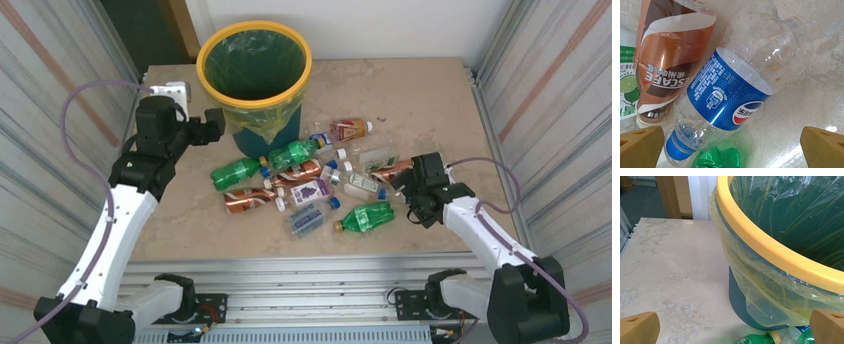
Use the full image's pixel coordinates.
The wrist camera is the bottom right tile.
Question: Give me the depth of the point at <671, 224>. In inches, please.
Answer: Around 22.3 in.

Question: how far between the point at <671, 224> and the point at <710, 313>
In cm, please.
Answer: 36.6 cm or so.

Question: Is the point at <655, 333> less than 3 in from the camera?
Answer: nope

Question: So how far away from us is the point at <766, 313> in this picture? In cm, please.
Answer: About 19.1 cm from the camera.

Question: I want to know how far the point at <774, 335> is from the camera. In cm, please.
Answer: About 32.7 cm from the camera.

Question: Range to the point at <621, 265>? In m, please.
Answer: The depth is 0.444 m.

